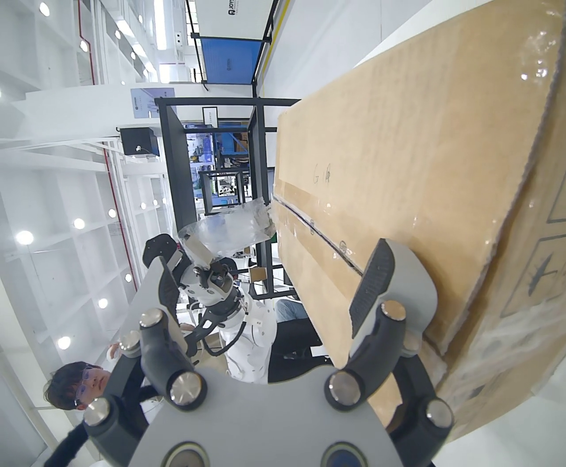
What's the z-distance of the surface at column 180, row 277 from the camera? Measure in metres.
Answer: The camera is 0.333 metres from the surface at column 180, row 277.
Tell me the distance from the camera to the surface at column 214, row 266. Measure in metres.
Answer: That's 0.332 metres.
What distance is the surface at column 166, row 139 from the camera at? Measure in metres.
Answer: 0.747 metres from the camera.
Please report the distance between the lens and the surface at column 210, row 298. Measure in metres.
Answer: Depth: 0.340 metres.
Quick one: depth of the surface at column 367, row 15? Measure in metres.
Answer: 1.078 metres.
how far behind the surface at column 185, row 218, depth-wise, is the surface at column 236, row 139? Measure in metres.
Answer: Close to 3.204 metres.
